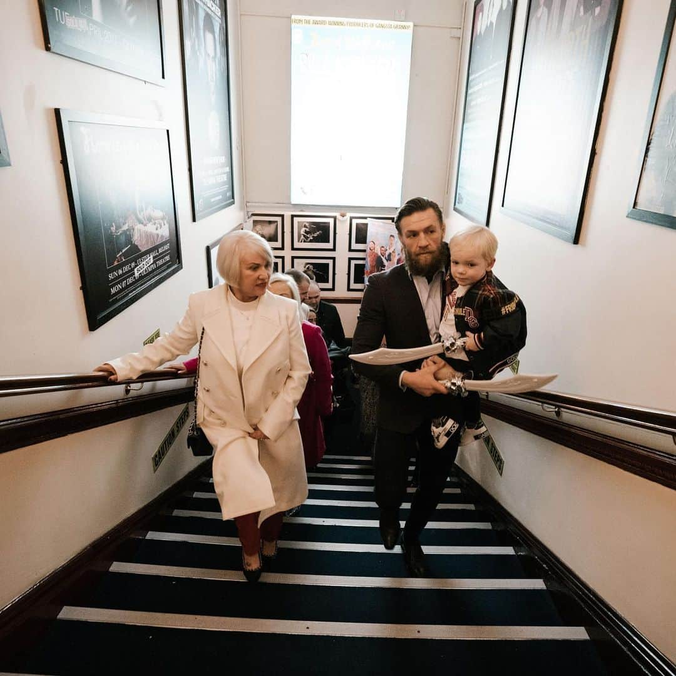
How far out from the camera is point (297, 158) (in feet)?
18.8

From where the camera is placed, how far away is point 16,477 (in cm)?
165

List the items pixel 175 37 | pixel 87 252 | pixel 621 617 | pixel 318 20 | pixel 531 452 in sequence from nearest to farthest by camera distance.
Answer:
pixel 621 617
pixel 87 252
pixel 531 452
pixel 175 37
pixel 318 20

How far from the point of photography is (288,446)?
7.39 ft

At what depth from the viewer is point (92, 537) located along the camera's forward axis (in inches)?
81.7

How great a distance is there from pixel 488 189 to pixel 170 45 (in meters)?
2.61

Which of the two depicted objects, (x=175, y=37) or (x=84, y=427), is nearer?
(x=84, y=427)

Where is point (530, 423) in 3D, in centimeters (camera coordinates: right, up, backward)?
(99, -44, -246)

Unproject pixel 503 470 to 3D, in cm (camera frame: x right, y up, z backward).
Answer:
(99, -79, -286)

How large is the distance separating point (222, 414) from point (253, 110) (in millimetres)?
4609

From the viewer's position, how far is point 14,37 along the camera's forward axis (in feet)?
5.34

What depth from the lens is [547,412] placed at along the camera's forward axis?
94.5 inches

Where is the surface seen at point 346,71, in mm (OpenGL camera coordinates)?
(96, 3022, -5430)

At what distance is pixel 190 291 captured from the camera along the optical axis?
3.77 metres

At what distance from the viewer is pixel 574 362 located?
2.37 meters

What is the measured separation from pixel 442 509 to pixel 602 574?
4.29ft

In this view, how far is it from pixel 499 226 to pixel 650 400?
2.22 meters

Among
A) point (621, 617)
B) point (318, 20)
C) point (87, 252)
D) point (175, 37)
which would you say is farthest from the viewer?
point (318, 20)

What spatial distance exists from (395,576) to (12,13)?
2674 millimetres

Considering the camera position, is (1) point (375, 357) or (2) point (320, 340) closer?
(1) point (375, 357)

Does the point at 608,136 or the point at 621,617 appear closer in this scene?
the point at 621,617

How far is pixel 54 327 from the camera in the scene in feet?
6.13

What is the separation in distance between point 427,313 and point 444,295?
0.11m
